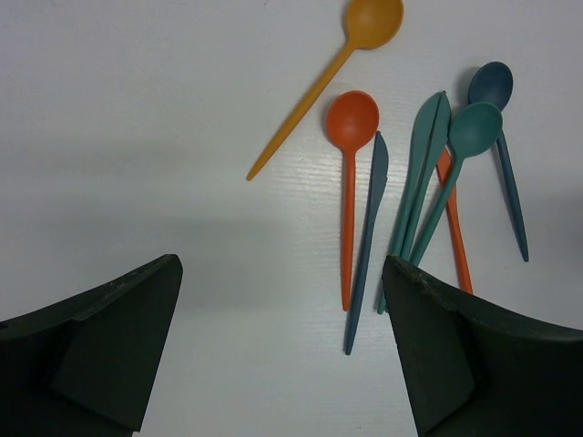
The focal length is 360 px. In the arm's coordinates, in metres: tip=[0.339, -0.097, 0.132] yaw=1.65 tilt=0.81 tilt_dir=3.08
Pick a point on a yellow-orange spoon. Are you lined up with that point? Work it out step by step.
Yellow-orange spoon: at (374, 20)
Going straight down, the gripper lands at: (262, 229)
Gap right in the picture ≈ 0.087 m
Gap up in the picture ≈ 0.159 m
Picture right, in the arm's axes = (cos(yaw), sin(yaw)) = (cos(1.65), sin(1.65)) = (-0.079, 0.997)
Picture up, in the arm's axes = (-sin(yaw), cos(yaw)) = (-0.997, -0.079)
Move = gap right * picture right + gap up * picture up = 0.087 * (-0.079, 0.997) + 0.159 * (-0.997, -0.079) = (-0.165, 0.074) m
Target = tip + move = (0.339, -0.097) + (-0.165, 0.074) = (0.174, -0.023) m
Distance to move = sqrt((-0.165)^2 + 0.074^2) = 0.181 m
Lined up (within 0.02 m)? 0.181 >= 0.02, so no
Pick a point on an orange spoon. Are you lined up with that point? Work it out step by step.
Orange spoon: at (351, 124)
Going straight down, the gripper lands at: (262, 229)
Gap right in the picture ≈ 0.069 m
Gap up in the picture ≈ 0.081 m
Picture right, in the arm's axes = (cos(yaw), sin(yaw)) = (cos(1.65), sin(1.65)) = (-0.079, 0.997)
Picture up, in the arm's axes = (-sin(yaw), cos(yaw)) = (-0.997, -0.079)
Move = gap right * picture right + gap up * picture up = 0.069 * (-0.079, 0.997) + 0.081 * (-0.997, -0.079) = (-0.086, 0.062) m
Target = tip + move = (0.339, -0.097) + (-0.086, 0.062) = (0.253, -0.035) m
Distance to move = sqrt((-0.086)^2 + 0.062^2) = 0.106 m
Lined up (within 0.02 m)? 0.106 >= 0.02, so no
